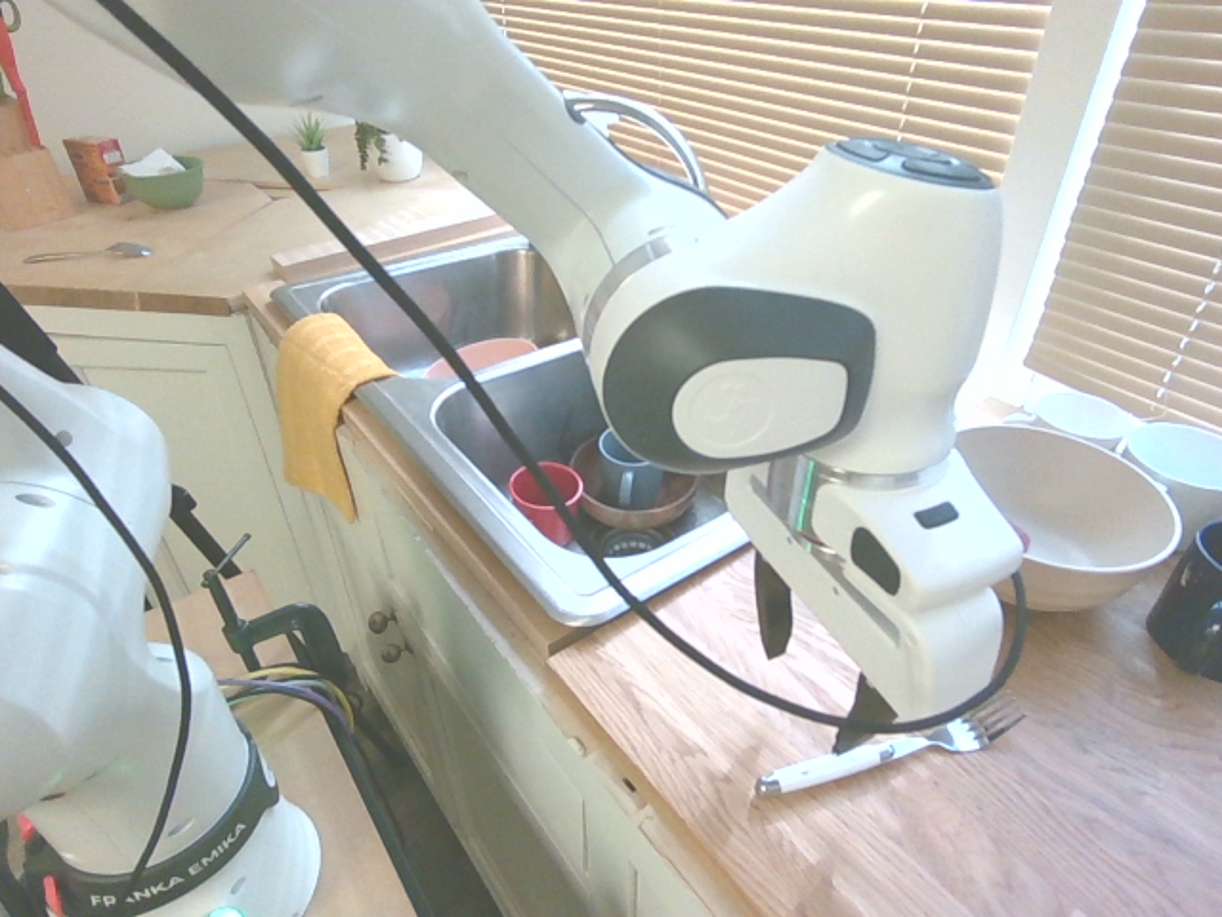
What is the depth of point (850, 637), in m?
0.403
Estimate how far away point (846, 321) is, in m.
0.286
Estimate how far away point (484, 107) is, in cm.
32.2
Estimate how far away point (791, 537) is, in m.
0.438
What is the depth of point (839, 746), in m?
0.458
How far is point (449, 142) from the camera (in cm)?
32.7
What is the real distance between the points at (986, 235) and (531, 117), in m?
0.195
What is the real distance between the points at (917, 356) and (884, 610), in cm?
13.4
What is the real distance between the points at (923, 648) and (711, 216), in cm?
21.6
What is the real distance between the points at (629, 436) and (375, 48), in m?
0.164
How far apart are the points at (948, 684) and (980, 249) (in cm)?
19.3
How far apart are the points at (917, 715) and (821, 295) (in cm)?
21.1
